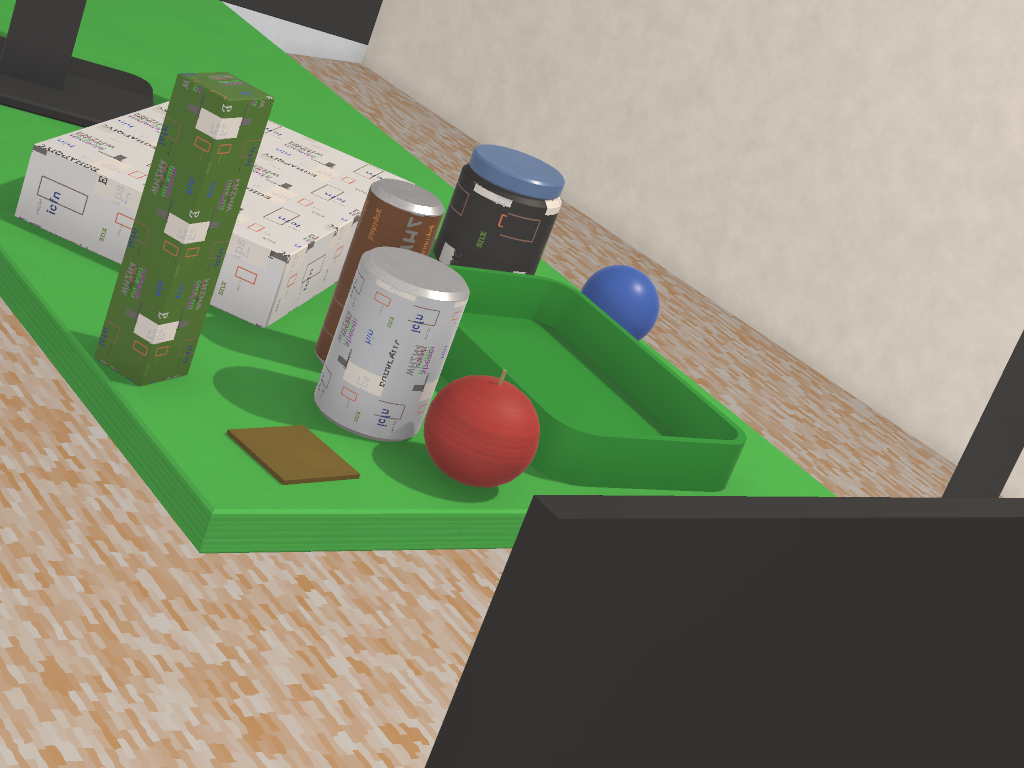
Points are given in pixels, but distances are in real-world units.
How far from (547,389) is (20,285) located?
1.282 ft

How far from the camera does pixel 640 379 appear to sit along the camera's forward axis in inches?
57.96

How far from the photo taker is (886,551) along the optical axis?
992mm

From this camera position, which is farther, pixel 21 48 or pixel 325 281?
pixel 21 48

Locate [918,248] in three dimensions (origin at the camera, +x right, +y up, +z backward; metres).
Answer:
(0.922, 0.307, -4.335)

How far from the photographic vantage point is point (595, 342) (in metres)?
1.519

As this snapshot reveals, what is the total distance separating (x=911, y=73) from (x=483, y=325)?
3059mm

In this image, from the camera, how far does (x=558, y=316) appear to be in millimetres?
1554

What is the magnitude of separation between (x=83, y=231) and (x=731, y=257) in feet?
11.367

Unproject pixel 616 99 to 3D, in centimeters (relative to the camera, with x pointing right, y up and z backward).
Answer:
(27.3, 74.2, -498.4)

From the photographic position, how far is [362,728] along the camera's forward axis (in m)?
2.483

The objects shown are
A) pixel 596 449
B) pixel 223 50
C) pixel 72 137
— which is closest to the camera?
pixel 596 449

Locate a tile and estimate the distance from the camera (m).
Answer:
(293, 454), 1.177 m

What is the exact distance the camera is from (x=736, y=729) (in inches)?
39.27

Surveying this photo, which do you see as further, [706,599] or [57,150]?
[57,150]

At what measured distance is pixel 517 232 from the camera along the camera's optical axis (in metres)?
1.574

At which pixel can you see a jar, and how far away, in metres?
(500, 212), 1.565 metres

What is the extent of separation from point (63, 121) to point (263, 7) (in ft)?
0.675

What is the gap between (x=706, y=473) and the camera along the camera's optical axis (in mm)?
1354
